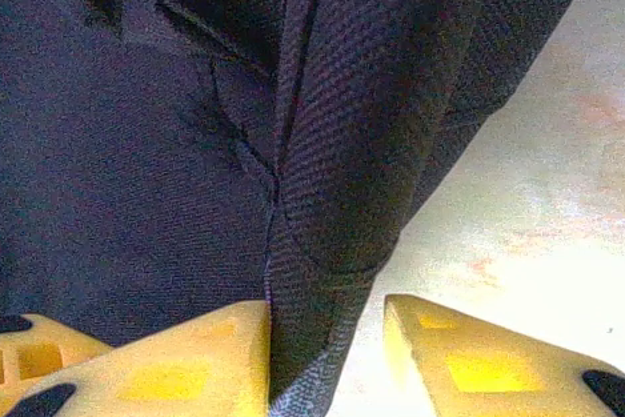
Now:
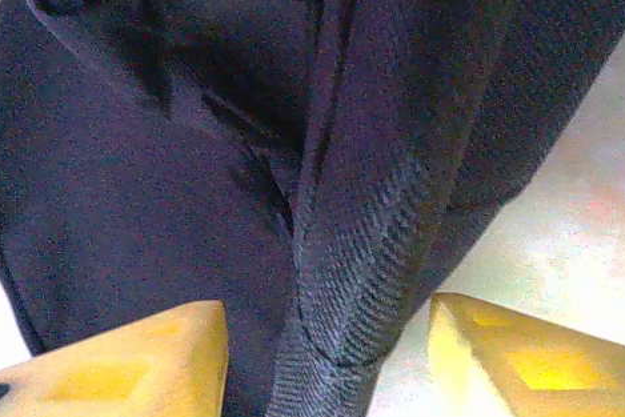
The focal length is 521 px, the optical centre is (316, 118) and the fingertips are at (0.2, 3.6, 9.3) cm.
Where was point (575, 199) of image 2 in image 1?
[561, 107]
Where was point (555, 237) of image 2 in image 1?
[539, 150]
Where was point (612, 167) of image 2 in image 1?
[601, 72]
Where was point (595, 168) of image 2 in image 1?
[583, 74]
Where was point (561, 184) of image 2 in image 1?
[547, 92]
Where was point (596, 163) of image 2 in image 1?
[584, 68]
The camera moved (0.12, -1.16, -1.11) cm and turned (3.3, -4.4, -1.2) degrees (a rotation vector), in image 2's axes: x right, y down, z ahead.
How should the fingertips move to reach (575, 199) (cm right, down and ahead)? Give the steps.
Same point in image 1: (561, 107)
Lens distortion: small
With the camera's turn undone = (561, 107) rotated by (-3.3, 4.4, 1.2) degrees = (612, 143)
Parallax in y = 143 − 199 = -56 px
Pixels from centre = 143 − 118 = 25 px
Depth = (focal length × move down − pixels from centre × move ahead) ÷ parallax = (521 × (-1.16) − 25 × (-1.11)) ÷ (-56) = (-604.36 − (-27.75)) ÷ (-56) = -576.61 ÷ (-56) = 10.3 cm
Right of the camera = (x − centre x) × depth ÷ focal length = (575 − 316) × 10.3 ÷ 521 = 5.1 cm
Down from the camera = (y − centre y) × depth ÷ focal length = (199 − 118) × 10.3 ÷ 521 = 1.6 cm
Offset = (right, down, depth) − fingertips = (5.1, 1.6, 10.3) − (0.2, 3.6, 9.3) = (4.9, -2.0, 1.0) cm
Between the fingers? no
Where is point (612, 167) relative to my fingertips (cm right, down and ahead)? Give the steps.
Same point in image 1: (601, 72)
Lens distortion: small
With the camera's turn undone = (601, 72) rotated by (-3.3, 4.4, 1.2) degrees = (655, 107)
Parallax in y = 107 − 167 = -60 px
Pixels from centre = 107 − 118 = -11 px
Depth = (focal length × move down − pixels from centre × move ahead) ÷ parallax = (521 × (-1.16) − (-11) × (-1.11)) ÷ (-60) = (-604.36 − 12.21) ÷ (-60) = -616.57 ÷ (-60) = 10.3 cm
Right of the camera = (x − centre x) × depth ÷ focal length = (612 − 316) × 10.3 ÷ 521 = 5.9 cm
Down from the camera = (y − centre y) × depth ÷ focal length = (167 − 118) × 10.3 ÷ 521 = 1.0 cm
Offset = (right, down, depth) − fingertips = (5.9, 1.0, 10.3) − (0.2, 3.6, 9.3) = (5.7, -2.6, 1.0) cm
Between the fingers? no
